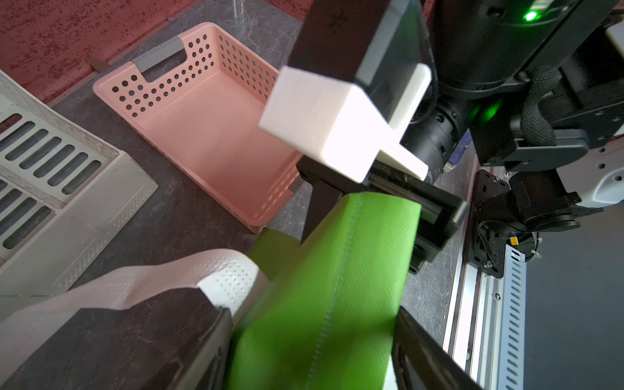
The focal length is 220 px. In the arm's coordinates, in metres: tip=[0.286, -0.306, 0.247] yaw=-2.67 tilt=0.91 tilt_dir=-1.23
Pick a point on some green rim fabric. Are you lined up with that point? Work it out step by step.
Green rim fabric: pixel (315, 336)
Spot straight below the gripper: (309, 317)
Gap right in the picture ≈ 0.000 m
Gap up in the picture ≈ -0.004 m
Picture right, in the arm's axes = (cos(yaw), sin(yaw)) = (cos(-2.67), sin(-2.67)) = (-0.891, -0.454)
Picture up, in the arm's axes = (-sin(yaw), cos(yaw)) = (0.454, -0.891)
Move = gap right × picture right + gap up × picture up = 0.000 × (-0.891, -0.454) + (-0.004) × (0.454, -0.891) = (-0.002, 0.004) m
Target = tip + move = (0.286, -0.306) + (-0.002, 0.004) = (0.284, -0.302) m
Length of the move = √((-0.002)² + 0.004²) = 0.004 m
Lined up (within 0.02 m)? 0.004 < 0.02, so yes
